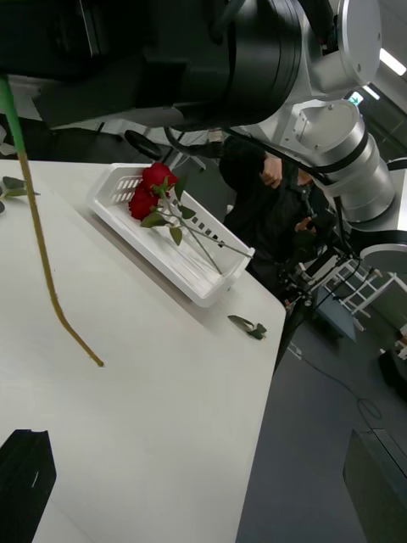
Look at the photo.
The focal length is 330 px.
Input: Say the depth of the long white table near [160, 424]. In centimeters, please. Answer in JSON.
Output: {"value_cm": 45.9}
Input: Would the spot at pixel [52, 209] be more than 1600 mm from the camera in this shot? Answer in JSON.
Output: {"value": false}
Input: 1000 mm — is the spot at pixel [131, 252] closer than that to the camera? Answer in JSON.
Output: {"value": true}
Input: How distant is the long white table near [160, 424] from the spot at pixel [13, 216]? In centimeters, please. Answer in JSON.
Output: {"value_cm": 42.9}
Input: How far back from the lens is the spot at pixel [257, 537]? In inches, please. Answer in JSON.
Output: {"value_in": 52.3}
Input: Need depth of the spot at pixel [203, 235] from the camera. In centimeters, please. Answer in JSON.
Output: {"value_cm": 93.1}
